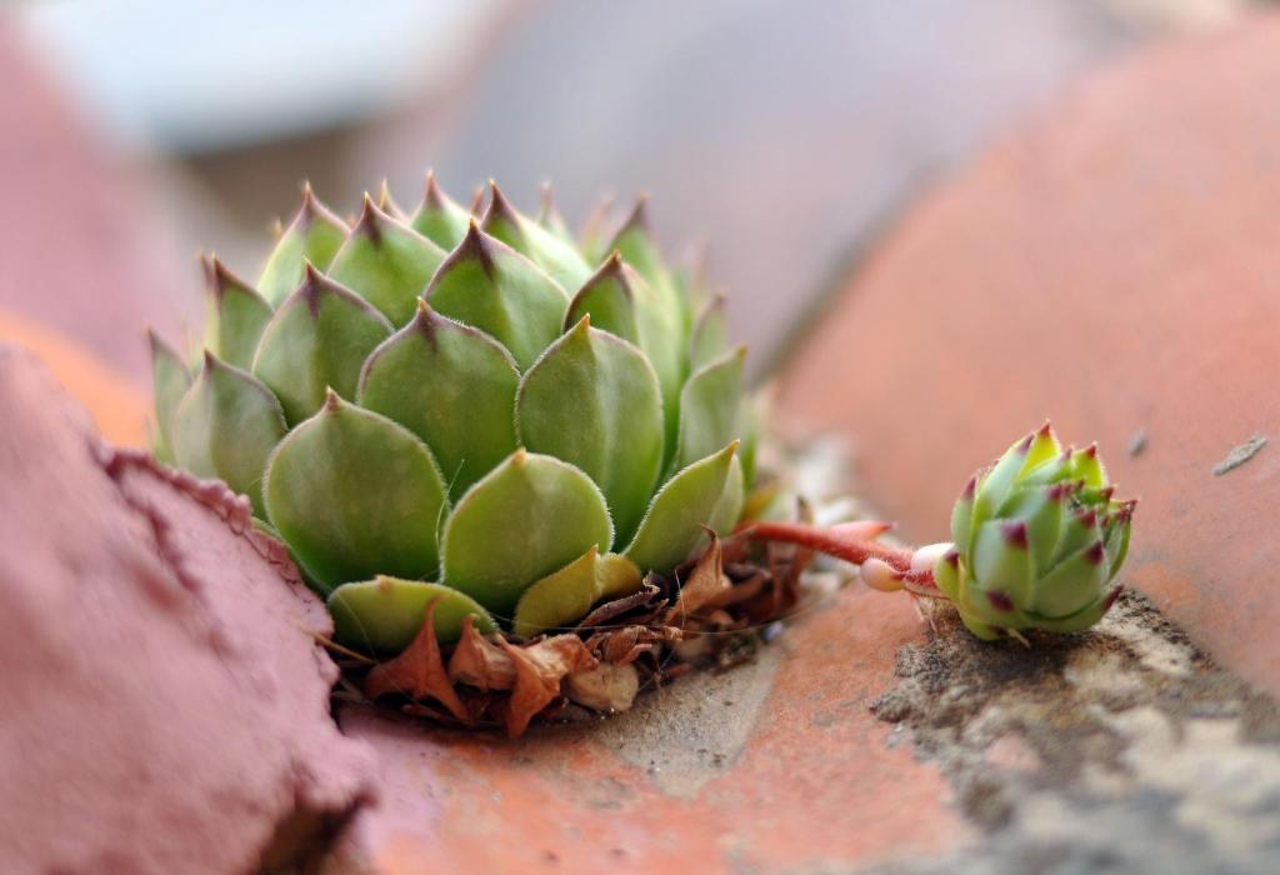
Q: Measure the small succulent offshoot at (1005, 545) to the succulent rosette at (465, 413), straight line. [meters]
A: 0.057 m
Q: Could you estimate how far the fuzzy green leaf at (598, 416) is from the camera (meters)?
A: The camera is 0.203 m from the fuzzy green leaf at (598, 416).
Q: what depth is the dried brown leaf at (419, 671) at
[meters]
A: About 0.201 m from the camera.
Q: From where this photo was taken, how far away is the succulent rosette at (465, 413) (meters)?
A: Looks like 0.199 m.
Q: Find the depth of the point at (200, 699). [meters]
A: It's roughly 0.179 m from the lens.
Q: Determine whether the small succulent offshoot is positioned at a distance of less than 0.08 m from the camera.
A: no
